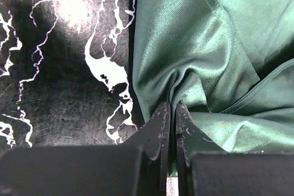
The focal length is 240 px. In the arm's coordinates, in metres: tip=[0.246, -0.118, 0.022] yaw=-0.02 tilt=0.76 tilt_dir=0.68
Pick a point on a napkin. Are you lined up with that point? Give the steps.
Napkin: at (238, 21)
Spot straight below the gripper: (174, 108)
Error right in the image ≈ 0.067 m
Error up in the image ≈ 0.045 m
Image right, in the arm's axes = (cos(yaw), sin(yaw)) = (cos(-0.02), sin(-0.02)) = (1.000, -0.020)
Image up, in the arm's axes = (-sin(yaw), cos(yaw)) = (0.020, 1.000)
Move = error right × image right + error up × image up = 0.067 × (1.000, -0.020) + 0.045 × (0.020, 1.000) = (0.068, 0.044) m
New position = tip + move = (0.246, -0.118) + (0.068, 0.044) = (0.314, -0.074) m
Distance to move = √(0.068² + 0.044²) = 0.081 m
Lined up (within 0.02 m)? 0.081 ≥ 0.02, so no
